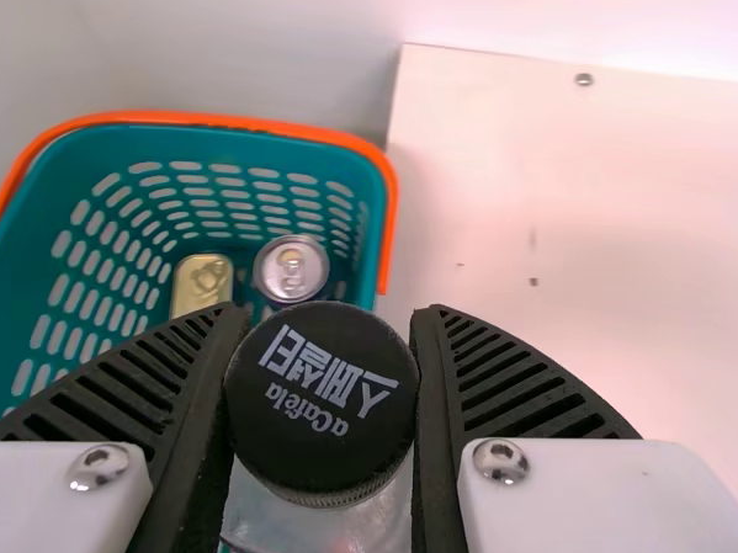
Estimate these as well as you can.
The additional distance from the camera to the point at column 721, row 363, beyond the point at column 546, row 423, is 10.5 inches.
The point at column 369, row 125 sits 21.8 inches from the camera.
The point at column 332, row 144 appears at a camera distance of 14.1 inches.
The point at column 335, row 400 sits 3.6 inches from the camera.
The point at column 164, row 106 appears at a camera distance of 22.8 inches.
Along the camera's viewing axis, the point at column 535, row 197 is 15.5 inches out.
